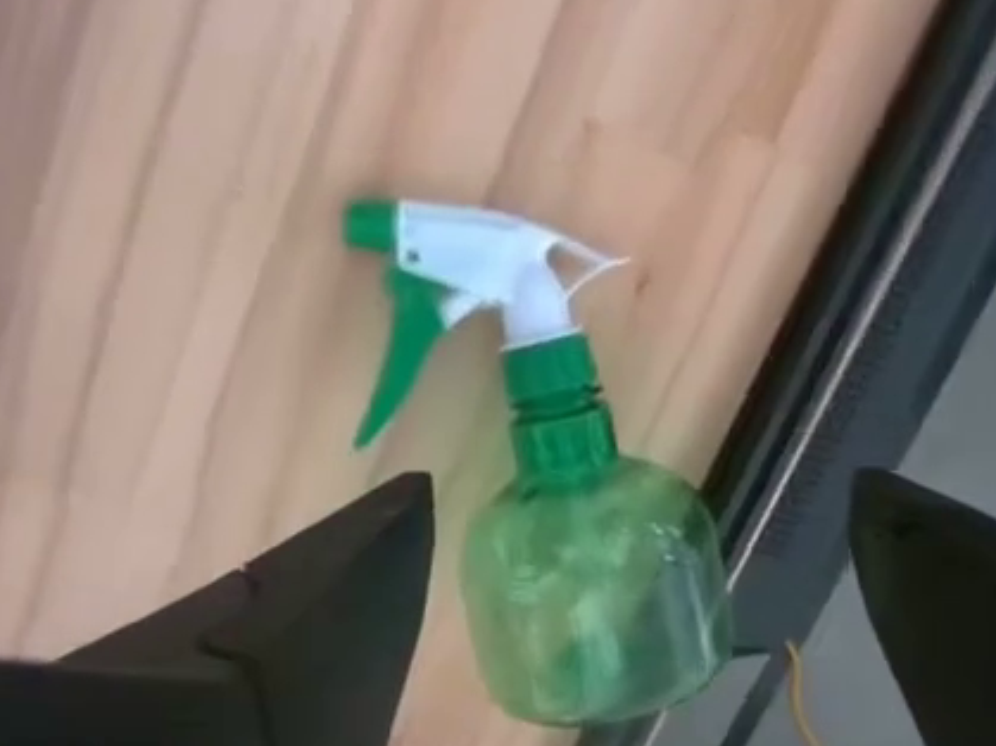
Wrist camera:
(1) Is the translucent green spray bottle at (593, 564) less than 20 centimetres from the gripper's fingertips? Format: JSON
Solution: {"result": true}
